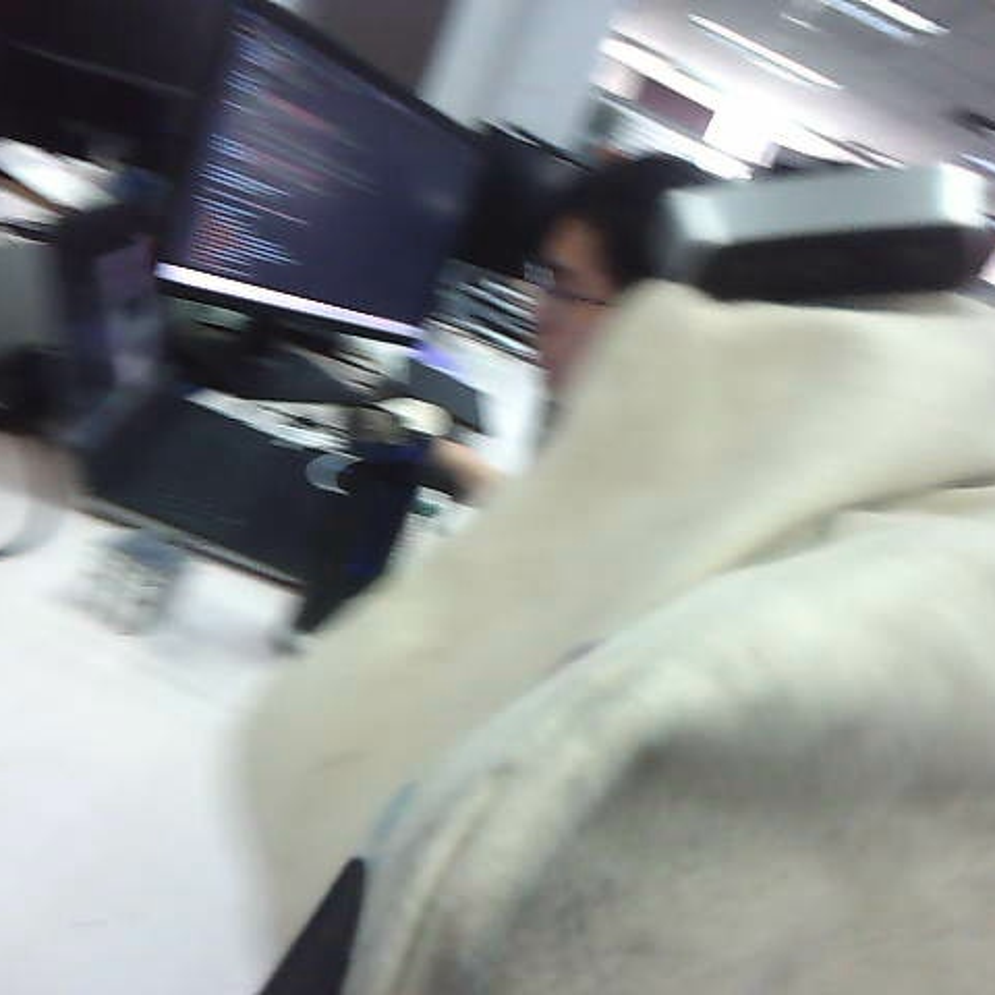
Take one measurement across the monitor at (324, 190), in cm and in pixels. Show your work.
Physical span: about 36.9 cm
Edge pixels: (286, 314), (363, 64)
Span in pixels = sqrt((363 - 286)^2 + (314 - 64)^2) = 262 px
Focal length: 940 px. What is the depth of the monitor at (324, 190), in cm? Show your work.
Distance = focal length * physical span / span in pixels = 940 * 36.9 / 262 = 132.4 cm
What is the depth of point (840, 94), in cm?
607.3
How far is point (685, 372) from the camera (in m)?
0.21
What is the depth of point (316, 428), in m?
1.40
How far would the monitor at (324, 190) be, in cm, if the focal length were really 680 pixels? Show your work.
Distance = focal length * physical span / span in pixels = 680 * 36.9 / 262 = 95.8 cm
